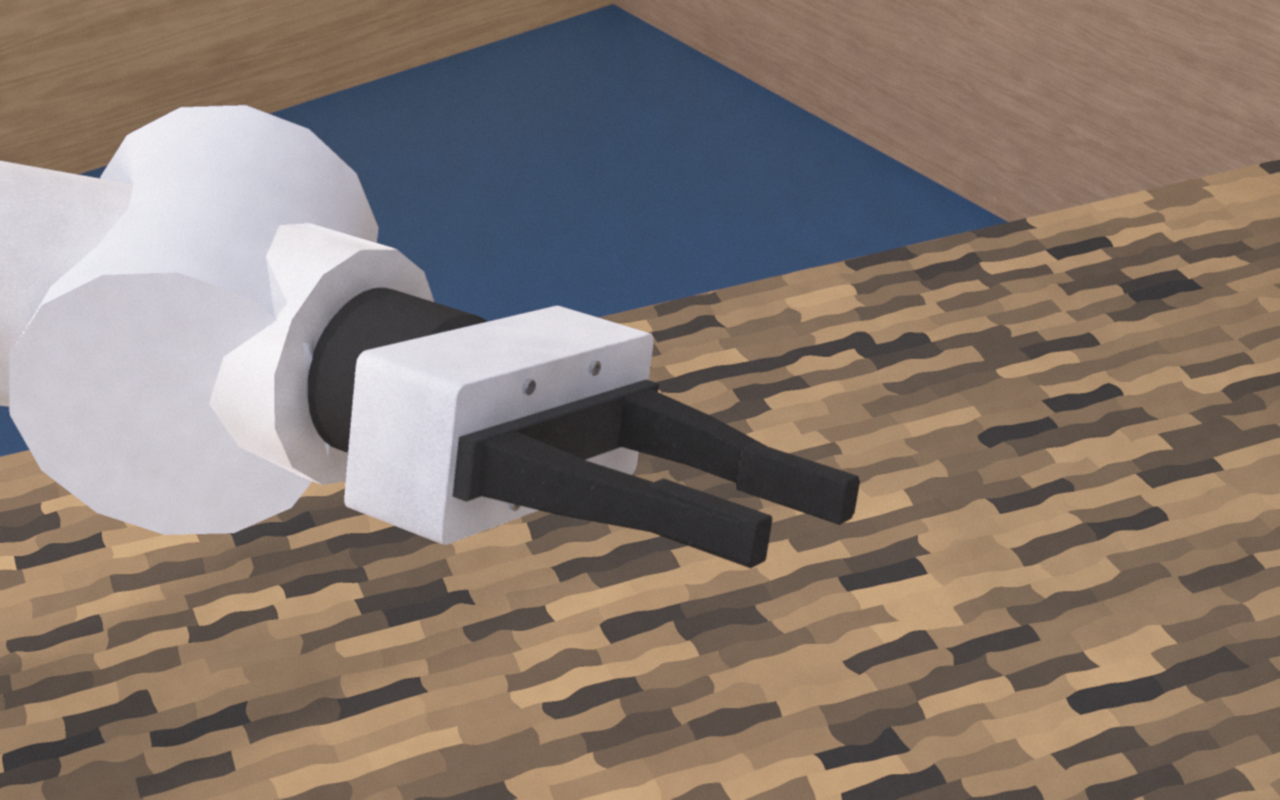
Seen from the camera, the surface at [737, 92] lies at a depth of 330.2 cm.
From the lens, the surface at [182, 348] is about 60.4 cm away.
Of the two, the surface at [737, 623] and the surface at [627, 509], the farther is the surface at [737, 623].
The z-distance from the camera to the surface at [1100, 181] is 271.7 cm.
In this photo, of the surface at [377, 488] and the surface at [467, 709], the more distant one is the surface at [467, 709].
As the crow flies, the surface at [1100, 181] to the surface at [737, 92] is 78.8 cm.
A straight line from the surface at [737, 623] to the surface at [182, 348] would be 34.4 cm long.
